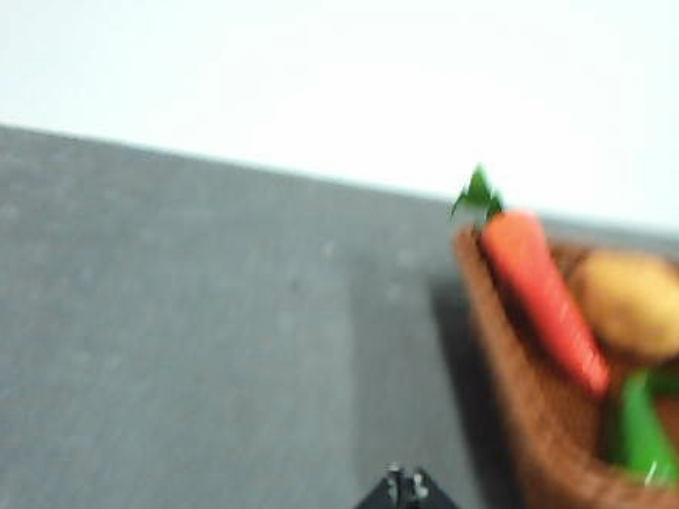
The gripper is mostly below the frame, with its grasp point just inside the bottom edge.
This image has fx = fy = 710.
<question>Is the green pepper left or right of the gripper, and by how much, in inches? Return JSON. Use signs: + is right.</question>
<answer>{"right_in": 4.5}</answer>
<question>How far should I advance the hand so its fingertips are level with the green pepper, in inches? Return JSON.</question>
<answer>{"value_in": 7.6}</answer>
